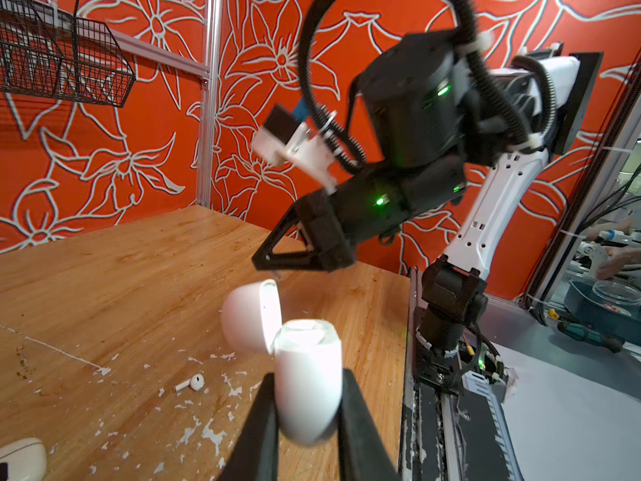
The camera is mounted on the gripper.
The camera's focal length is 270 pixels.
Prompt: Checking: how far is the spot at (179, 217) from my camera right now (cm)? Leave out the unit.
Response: 76.8

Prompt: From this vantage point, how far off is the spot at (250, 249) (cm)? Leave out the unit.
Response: 68.4

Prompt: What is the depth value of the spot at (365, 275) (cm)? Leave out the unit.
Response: 69.0

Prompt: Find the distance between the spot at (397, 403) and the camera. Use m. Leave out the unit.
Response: 0.373

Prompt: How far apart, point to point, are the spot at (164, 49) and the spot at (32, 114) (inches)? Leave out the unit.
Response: 12.8

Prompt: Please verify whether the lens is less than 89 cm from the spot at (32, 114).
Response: yep

